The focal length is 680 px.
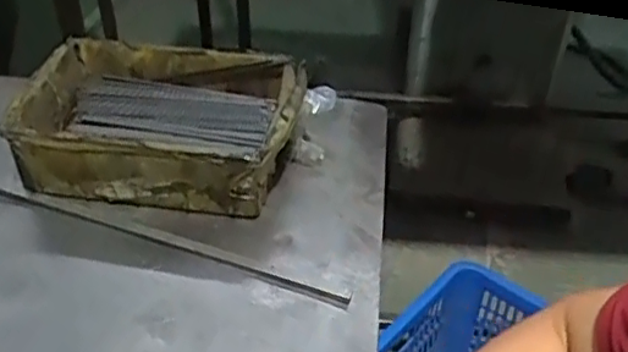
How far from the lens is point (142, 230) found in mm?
591

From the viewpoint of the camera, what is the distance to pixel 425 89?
6.783 ft

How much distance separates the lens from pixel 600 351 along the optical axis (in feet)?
1.10

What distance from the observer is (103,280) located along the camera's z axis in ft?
1.79

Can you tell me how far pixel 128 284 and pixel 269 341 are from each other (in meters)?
0.12

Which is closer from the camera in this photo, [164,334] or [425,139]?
[164,334]

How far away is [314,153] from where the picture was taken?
26.48 inches

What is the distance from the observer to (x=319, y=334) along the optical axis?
52.6cm

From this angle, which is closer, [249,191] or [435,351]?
[249,191]

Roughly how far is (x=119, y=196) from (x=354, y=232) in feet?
0.71

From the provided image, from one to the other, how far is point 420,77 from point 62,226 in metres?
1.53

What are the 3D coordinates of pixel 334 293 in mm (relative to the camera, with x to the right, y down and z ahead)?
(17, 97, 560)

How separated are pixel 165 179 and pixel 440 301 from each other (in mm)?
639

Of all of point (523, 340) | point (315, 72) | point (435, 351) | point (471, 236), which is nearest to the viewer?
point (523, 340)

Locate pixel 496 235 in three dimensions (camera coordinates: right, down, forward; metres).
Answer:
(0.400, 0.130, 1.492)

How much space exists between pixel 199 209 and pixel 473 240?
1032 millimetres

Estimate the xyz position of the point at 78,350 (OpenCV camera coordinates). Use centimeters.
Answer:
(-16.9, 12.5, 49.2)

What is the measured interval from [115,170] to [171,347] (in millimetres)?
179

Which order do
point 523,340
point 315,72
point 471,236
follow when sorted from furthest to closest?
point 315,72 → point 471,236 → point 523,340

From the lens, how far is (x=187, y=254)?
0.57 metres

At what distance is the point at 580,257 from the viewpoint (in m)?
1.48

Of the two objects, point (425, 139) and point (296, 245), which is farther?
point (425, 139)

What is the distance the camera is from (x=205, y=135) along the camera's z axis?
0.65 meters
